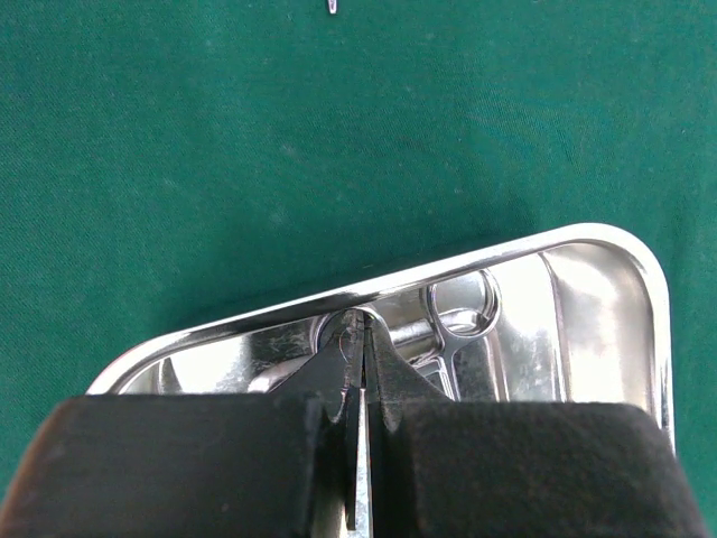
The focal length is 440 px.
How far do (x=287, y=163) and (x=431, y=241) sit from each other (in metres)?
0.055

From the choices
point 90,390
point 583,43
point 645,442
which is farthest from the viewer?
point 583,43

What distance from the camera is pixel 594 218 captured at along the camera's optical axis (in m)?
0.163

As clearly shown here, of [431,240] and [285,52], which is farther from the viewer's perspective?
[431,240]

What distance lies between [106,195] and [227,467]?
120 mm

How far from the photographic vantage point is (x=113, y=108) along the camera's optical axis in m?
0.122

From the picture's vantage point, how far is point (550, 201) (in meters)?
0.158

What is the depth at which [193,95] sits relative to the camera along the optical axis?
0.125 meters

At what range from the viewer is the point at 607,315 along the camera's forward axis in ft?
0.540

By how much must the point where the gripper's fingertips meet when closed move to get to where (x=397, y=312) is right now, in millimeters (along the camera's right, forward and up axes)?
(12, 7, 5)

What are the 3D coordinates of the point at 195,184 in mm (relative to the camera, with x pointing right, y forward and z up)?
(-51, 130, 26)

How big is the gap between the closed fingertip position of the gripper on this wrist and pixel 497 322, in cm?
5.5

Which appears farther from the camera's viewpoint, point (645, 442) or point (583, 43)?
point (583, 43)

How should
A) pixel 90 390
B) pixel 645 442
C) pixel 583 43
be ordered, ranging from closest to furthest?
pixel 645 442 < pixel 90 390 < pixel 583 43

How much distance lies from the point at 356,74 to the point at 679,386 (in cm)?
18.6

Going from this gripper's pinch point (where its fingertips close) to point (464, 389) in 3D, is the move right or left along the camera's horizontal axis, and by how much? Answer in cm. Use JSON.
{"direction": "right", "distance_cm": 3.9}

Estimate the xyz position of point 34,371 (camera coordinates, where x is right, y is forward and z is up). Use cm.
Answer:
(-10.0, 13.0, -3.0)

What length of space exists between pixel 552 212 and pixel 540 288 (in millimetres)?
30

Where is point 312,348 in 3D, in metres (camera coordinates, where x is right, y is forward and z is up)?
(-0.018, 0.148, -0.025)

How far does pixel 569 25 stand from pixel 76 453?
0.574 ft

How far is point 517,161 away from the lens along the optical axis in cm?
15.2

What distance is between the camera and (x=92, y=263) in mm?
128

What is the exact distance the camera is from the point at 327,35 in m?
0.130

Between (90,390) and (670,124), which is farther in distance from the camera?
(670,124)

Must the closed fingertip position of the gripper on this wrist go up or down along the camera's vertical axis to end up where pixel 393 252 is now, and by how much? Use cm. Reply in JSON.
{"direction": "up", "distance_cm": 2.5}

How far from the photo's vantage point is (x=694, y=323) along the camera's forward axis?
0.183 m

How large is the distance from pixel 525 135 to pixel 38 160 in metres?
0.150
